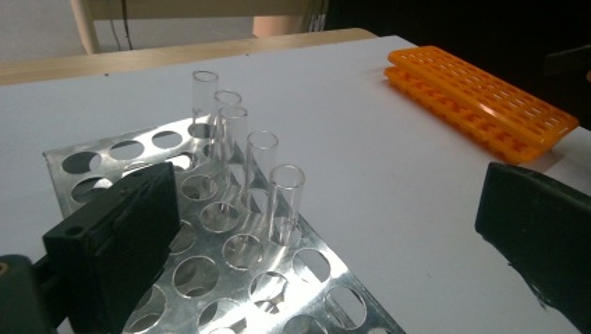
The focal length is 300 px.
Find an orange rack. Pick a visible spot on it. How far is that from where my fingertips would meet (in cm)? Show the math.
Where the fingertips would meet: at (323, 184), depth ≈ 11.2 cm
Orange rack: at (505, 118), depth ≈ 36.0 cm
Ahead = object depth - fingertip depth = 36.0 - 11.2 = 24.8 cm
Right of the fingertips ≈ 24.3 cm
Down from the fingertips ≈ -6.4 cm
Total distance = √(ahead² + right² + down²) = √(24.8² + 24.3² + (-6.4)²) = 35.3 cm
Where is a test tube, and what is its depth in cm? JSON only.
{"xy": [257, 185], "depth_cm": 17.3}
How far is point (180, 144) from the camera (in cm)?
18.7
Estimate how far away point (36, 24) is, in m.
1.899
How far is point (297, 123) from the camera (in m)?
0.358
